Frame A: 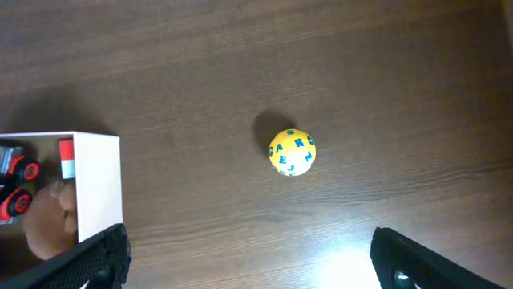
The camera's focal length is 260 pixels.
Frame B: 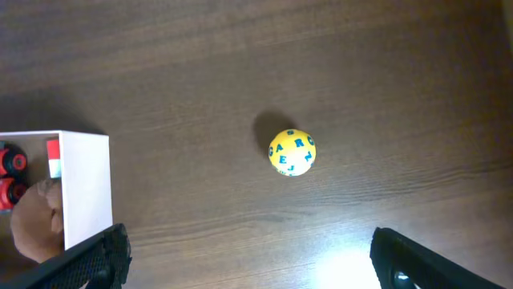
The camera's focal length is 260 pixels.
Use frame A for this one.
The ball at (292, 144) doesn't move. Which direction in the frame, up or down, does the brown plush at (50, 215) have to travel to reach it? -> Up
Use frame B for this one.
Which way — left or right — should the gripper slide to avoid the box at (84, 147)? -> Right
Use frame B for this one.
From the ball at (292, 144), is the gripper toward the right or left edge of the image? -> Left
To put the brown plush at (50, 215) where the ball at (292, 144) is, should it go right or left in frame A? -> Right
